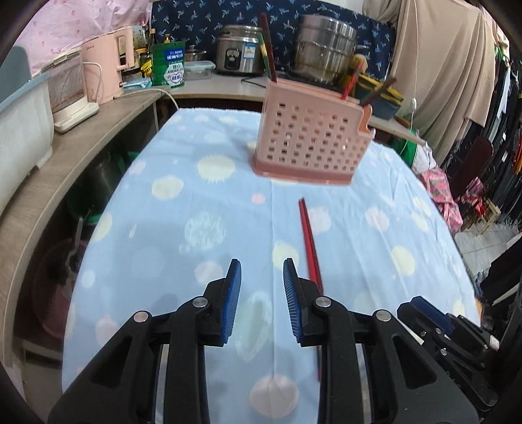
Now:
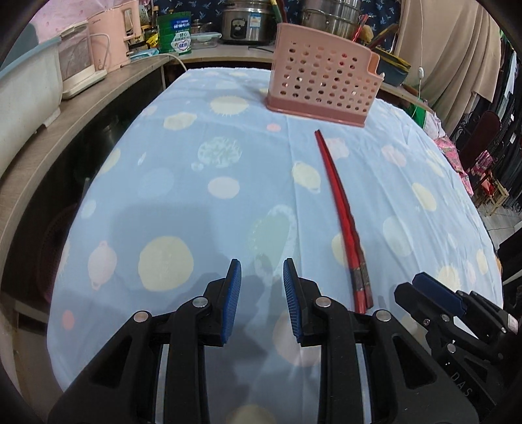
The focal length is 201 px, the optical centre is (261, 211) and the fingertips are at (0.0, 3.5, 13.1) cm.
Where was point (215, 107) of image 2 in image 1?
[201, 170]
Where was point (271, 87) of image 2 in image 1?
[258, 149]
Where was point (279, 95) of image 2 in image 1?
[266, 159]
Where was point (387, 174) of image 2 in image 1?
[366, 244]
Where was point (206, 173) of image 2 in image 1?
[192, 256]
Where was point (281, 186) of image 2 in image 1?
[261, 271]
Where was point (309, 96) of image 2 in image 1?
[296, 160]
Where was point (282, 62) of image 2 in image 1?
[269, 125]
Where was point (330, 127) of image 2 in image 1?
[316, 192]
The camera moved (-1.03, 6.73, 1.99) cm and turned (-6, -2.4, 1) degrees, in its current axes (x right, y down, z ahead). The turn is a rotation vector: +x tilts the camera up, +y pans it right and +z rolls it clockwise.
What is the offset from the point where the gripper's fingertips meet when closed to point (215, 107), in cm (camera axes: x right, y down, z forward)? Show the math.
Same point in image 1: (201, 170)
Lens distortion: too large to triangulate
Estimated depth: about 27.2 cm
Right of the camera: about -7.1 cm
Down from the camera: about -15.9 cm
From the fingertips = (right, down, depth) - fingertips = (-7.1, -15.9, 27.2) - (0.0, 3.5, 13.1) = (-7.1, -19.4, 14.1) cm
Between the fingers? no
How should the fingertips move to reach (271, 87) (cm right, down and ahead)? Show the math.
Same point in image 1: (258, 149)
Lens distortion: too large to triangulate
Estimated depth: about 26.7 cm
Right of the camera: about 1.5 cm
Down from the camera: about -19.1 cm
From the fingertips = (right, down, depth) - fingertips = (1.5, -19.1, 26.7) - (0.0, 3.5, 13.1) = (1.5, -22.6, 13.6) cm
Between the fingers? no
